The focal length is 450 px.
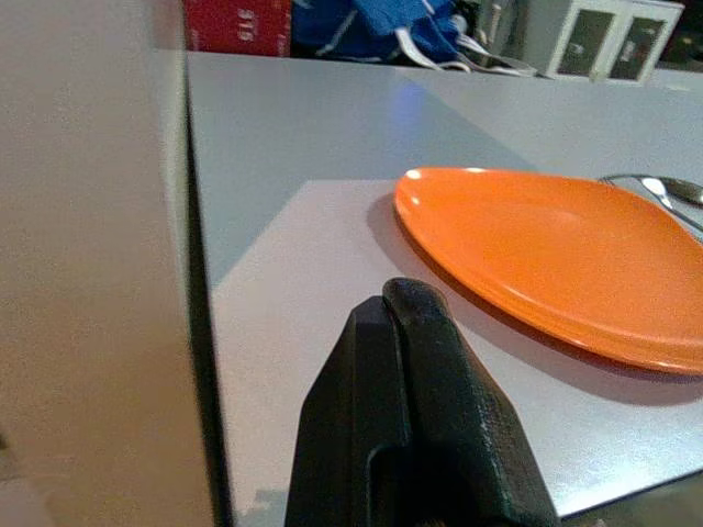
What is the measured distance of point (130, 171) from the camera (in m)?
0.15

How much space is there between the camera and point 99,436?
22.2cm

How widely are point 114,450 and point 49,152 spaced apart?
0.17 meters

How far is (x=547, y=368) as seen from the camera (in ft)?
0.72

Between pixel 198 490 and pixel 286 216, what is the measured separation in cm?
18.5

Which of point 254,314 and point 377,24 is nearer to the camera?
point 254,314

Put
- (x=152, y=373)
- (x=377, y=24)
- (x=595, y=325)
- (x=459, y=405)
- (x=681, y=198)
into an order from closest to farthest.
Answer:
(x=459, y=405) < (x=152, y=373) < (x=595, y=325) < (x=681, y=198) < (x=377, y=24)

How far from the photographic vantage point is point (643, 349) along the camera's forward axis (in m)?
0.23

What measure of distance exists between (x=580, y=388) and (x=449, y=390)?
182mm

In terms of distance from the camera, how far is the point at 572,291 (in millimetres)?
273

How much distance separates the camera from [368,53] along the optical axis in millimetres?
815

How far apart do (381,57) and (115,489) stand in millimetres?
781

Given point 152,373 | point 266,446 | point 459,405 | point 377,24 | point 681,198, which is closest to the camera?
point 459,405

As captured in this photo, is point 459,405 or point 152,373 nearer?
point 459,405

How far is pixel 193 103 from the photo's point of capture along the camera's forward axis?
1.540 ft

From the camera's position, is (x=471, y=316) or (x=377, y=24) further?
(x=377, y=24)

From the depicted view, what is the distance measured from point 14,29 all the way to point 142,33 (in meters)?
0.03

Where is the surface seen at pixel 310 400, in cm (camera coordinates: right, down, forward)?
(-0.8, 2.3, 7.4)

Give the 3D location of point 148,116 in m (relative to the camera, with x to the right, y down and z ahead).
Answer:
(-0.064, -0.044, 0.138)

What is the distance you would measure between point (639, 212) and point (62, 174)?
401 millimetres

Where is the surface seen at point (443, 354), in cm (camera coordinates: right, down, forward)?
(1.4, 1.5, 7.0)

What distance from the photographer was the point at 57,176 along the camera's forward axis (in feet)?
0.46

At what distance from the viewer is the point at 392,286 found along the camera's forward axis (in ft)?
0.30
